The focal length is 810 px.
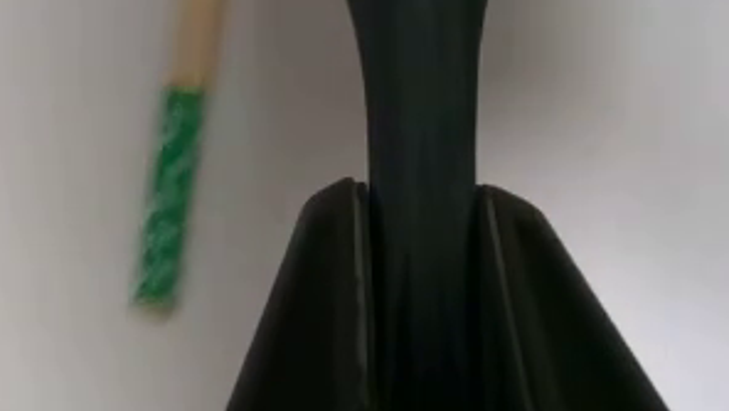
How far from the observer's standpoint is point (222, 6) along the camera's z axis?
0.265 meters

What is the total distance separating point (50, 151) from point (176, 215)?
4.9 centimetres

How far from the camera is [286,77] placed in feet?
0.881

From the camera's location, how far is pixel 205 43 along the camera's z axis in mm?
264

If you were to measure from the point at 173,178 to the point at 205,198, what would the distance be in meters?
0.013

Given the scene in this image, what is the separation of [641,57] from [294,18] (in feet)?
0.373

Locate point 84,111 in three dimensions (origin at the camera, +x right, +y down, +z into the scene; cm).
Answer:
(-9.6, -3.2, 27.4)

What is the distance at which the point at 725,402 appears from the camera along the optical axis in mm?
270

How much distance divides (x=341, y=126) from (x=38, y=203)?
0.359 ft

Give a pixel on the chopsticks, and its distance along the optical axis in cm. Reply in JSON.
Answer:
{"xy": [190, 87], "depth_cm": 26.7}

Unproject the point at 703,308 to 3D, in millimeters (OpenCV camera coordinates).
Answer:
(114, 35, 269)

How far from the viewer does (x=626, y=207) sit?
268 millimetres

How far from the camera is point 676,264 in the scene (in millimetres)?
269

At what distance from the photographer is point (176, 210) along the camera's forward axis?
27.2 centimetres

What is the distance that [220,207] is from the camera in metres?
0.274
